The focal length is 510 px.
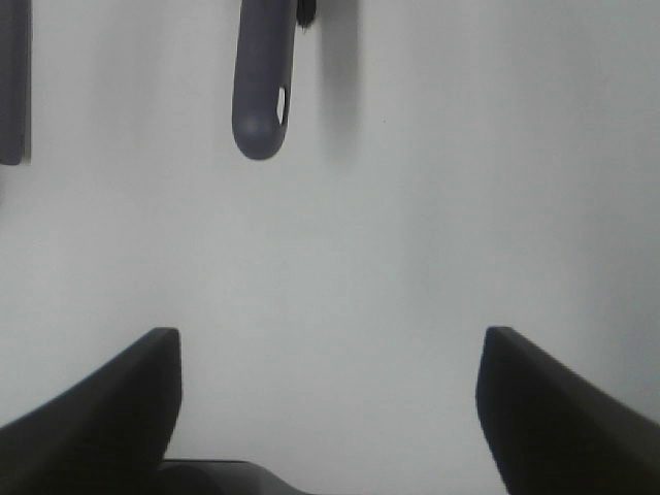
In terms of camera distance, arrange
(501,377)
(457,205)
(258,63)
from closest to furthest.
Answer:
(501,377)
(258,63)
(457,205)

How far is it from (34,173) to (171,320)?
0.16 m

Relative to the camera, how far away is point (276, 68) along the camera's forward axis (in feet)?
0.90

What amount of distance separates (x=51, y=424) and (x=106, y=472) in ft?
0.04

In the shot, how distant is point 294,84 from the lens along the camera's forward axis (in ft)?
1.33

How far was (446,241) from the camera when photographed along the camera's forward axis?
392mm

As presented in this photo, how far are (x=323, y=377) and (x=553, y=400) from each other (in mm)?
321

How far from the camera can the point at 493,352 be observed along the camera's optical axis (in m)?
0.11

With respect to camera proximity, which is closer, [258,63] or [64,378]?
[258,63]

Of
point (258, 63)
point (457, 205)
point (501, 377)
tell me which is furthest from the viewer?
point (457, 205)

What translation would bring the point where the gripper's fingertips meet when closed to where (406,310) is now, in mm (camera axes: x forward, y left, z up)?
(272, -58, -30)

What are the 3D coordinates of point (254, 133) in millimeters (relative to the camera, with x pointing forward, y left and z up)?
(267, 39, 50)

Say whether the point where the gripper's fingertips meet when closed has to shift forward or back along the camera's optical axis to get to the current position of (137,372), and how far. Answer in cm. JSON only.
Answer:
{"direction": "back", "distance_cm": 2.7}

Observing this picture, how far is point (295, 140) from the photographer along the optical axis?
0.40 metres

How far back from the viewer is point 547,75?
0.39 metres

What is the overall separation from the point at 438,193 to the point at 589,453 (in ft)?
1.07

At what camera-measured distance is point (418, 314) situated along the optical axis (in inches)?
15.41

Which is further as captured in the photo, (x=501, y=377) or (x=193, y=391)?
(x=193, y=391)

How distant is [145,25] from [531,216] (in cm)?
33.6

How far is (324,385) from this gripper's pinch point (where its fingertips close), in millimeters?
287

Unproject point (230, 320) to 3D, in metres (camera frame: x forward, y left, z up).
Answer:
(0.401, 0.078, -0.070)

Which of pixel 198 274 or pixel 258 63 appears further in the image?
pixel 198 274

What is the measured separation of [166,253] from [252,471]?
17.9 centimetres

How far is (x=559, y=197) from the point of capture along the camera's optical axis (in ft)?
1.27

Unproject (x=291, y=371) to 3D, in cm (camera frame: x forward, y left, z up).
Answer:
(39.6, 3.0, -10.9)

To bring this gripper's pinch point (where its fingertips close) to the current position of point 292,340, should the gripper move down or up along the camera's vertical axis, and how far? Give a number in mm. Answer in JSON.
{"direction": "down", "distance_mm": 54}

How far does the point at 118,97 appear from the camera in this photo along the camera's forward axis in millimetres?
415
